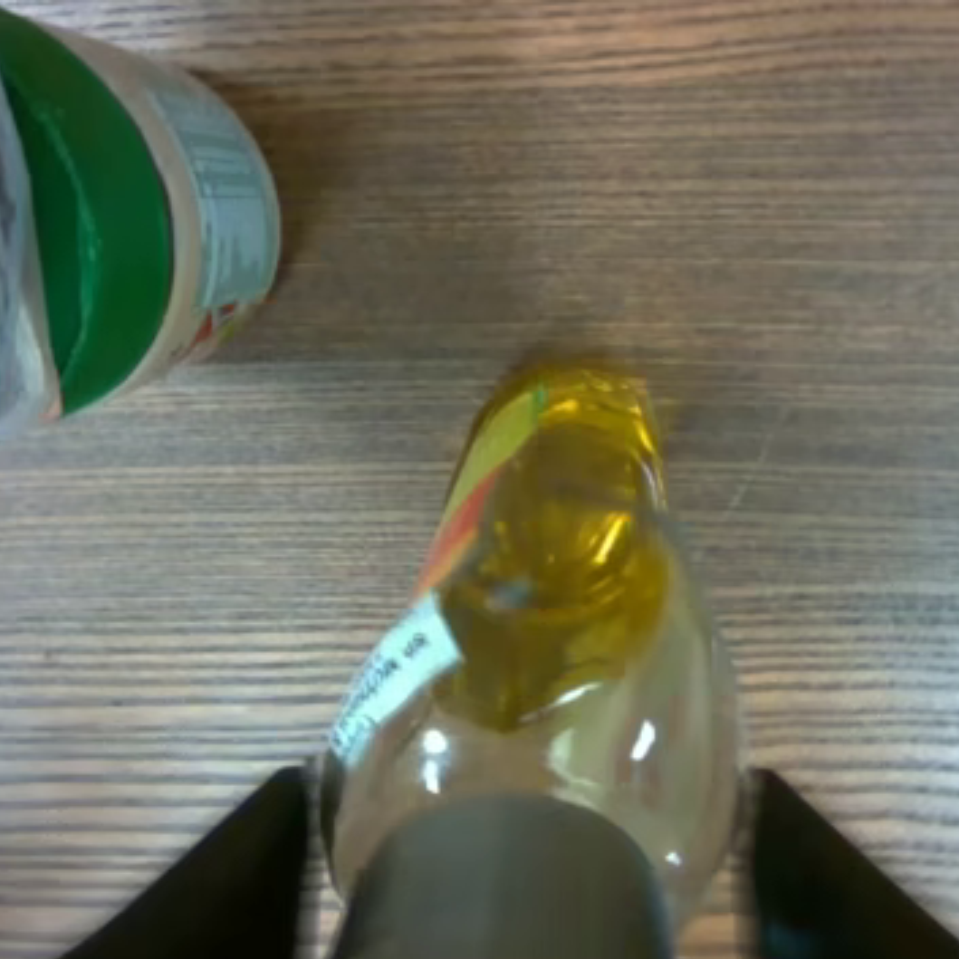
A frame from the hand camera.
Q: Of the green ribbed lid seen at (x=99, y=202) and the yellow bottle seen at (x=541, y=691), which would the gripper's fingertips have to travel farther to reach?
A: The green ribbed lid
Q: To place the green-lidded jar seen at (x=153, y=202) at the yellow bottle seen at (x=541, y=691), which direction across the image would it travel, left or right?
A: Right
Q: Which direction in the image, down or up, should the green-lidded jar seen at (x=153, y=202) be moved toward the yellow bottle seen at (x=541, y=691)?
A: Down
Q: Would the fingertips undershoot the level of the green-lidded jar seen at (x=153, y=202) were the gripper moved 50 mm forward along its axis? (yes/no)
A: Yes
